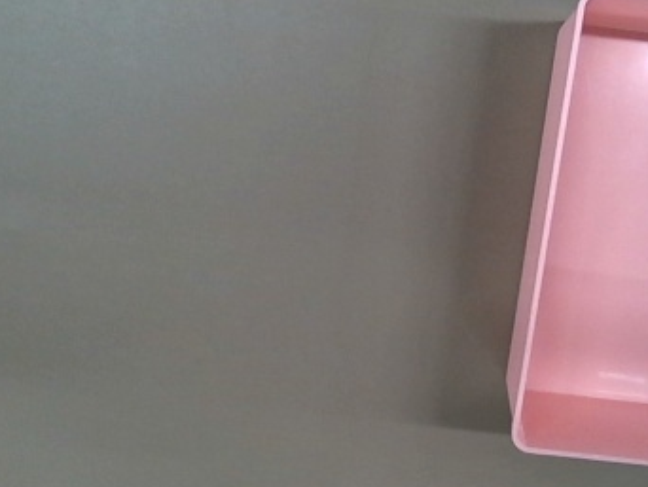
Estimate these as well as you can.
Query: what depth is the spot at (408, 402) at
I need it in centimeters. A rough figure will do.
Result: 62 cm.
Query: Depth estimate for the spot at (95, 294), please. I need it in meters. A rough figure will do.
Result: 0.63 m.
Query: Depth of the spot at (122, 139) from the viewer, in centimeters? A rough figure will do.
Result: 60 cm.
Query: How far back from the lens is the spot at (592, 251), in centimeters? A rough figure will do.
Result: 58 cm.
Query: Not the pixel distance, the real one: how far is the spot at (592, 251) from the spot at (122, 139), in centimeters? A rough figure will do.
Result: 39 cm.
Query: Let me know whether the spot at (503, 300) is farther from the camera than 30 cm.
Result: Yes.
